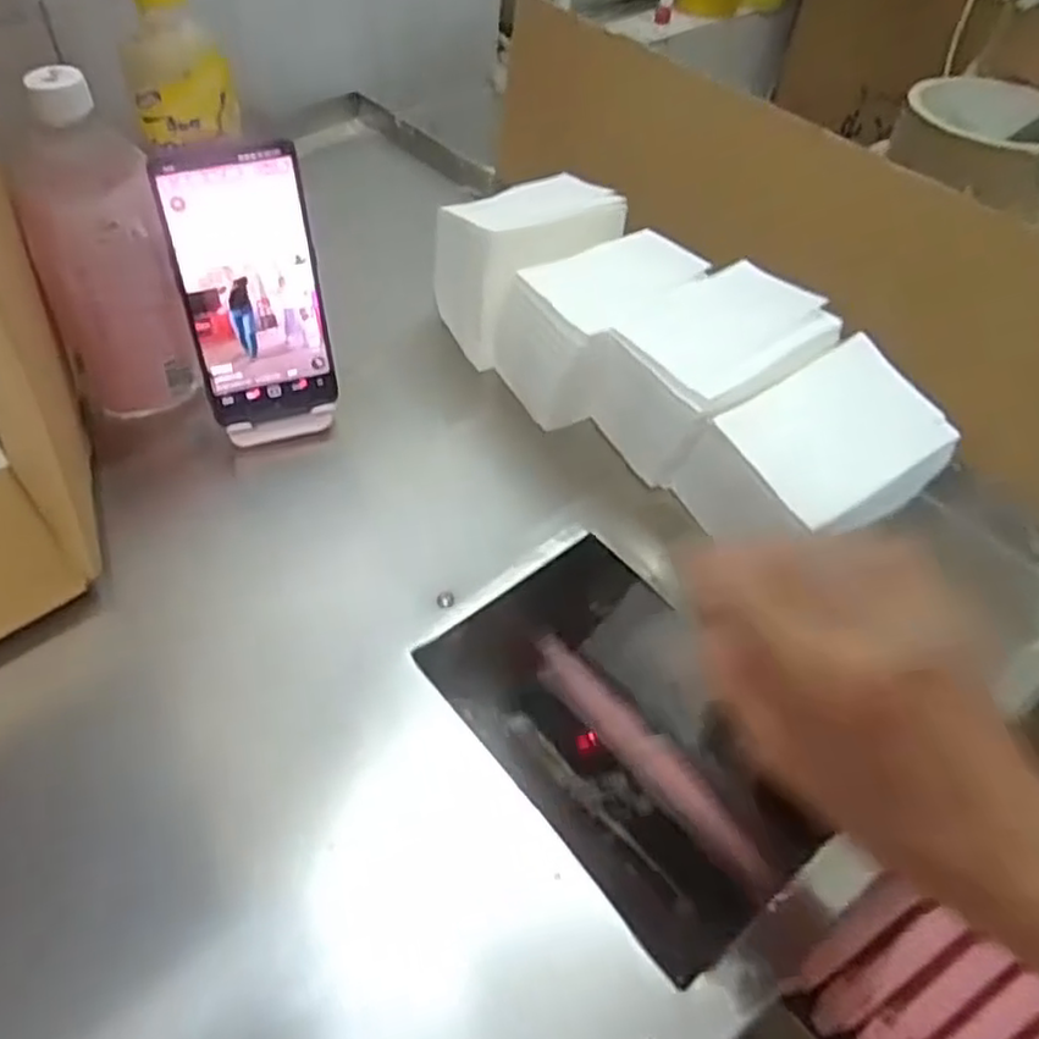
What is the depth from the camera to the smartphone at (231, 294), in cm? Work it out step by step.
Edge pixels: (218, 146), (277, 443)
Physical size across the line of sight ≈ 17.2 cm
Size in the image = √((277 − 218)² + (443 − 146)²) = 303 px
Focal length ≈ 810 px
Depth = focal length × physical size ÷ size in the image = 810 × 17.2 ÷ 303 = 46.0 cm
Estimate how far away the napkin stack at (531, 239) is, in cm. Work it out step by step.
Edge pixels: (618, 194), (463, 355)
Physical size across the line of sight ≈ 15.1 cm
Size in the image = √((618 − 463)² + (355 − 194)²) = 223 px
Depth = focal length × physical size ÷ size in the image = 810 × 15.1 ÷ 223 = 54.8 cm
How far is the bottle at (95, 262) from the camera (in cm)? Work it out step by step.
Edge pixels: (50, 65), (139, 416)
Physical size across the line of sight ≈ 21.0 cm
Size in the image = √((139 − 50)² + (416 − 65)²) = 362 px
Depth = focal length × physical size ÷ size in the image = 810 × 21.0 ÷ 362 = 47.0 cm
